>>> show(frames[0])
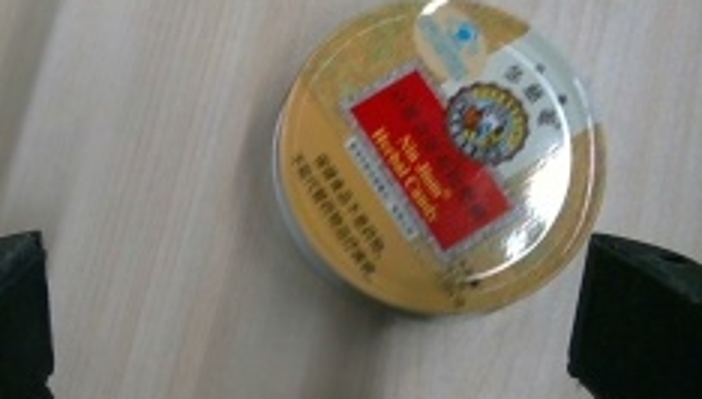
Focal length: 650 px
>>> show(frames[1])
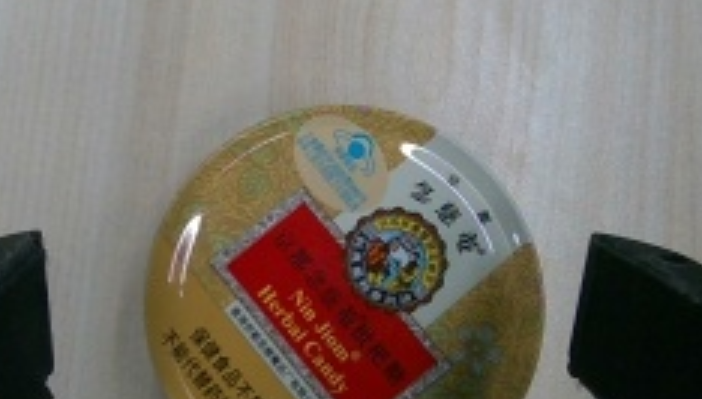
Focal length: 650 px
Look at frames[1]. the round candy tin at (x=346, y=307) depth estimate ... 0.114 m
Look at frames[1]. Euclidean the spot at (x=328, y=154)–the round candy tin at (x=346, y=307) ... 0.027 m
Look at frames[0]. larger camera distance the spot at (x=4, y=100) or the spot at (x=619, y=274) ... The spot at (x=4, y=100)
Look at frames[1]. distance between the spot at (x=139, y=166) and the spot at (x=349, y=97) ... 0.048 m
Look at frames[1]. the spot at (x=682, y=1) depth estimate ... 0.159 m
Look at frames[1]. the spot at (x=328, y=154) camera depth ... 0.118 m
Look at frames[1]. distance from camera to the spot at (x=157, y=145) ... 0.137 m
